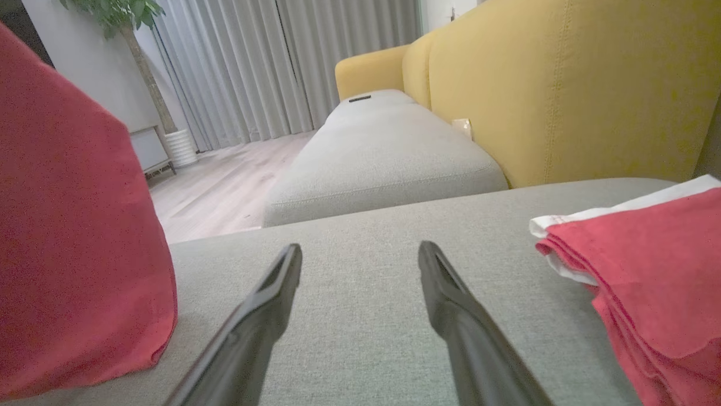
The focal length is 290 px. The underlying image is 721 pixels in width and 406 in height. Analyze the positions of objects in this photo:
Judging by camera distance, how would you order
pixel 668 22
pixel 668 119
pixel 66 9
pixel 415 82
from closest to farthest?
pixel 668 22 < pixel 668 119 < pixel 415 82 < pixel 66 9

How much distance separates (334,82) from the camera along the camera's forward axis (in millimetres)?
3566

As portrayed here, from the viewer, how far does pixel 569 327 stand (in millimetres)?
185

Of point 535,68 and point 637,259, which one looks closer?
point 637,259

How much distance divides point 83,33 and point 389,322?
11.881 feet

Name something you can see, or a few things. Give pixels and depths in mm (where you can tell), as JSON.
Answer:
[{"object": "hanging garment", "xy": [56, 228]}, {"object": "potted plant", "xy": [115, 10], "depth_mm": 2579}]

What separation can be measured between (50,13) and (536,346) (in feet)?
11.778

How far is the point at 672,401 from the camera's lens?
0.123 m

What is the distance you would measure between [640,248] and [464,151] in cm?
53.8

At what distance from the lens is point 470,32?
2.774 feet

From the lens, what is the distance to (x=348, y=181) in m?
0.645

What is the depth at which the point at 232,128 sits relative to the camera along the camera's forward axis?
3.799m

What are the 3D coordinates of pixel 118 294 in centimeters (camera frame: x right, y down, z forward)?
(-20.3, 7.7, 23.1)

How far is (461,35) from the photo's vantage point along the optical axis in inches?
36.36

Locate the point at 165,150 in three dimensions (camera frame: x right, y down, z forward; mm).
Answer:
(-1879, -505, 2802)

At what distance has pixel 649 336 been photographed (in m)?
0.134

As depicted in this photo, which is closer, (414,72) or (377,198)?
(377,198)

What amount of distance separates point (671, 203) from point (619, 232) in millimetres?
59
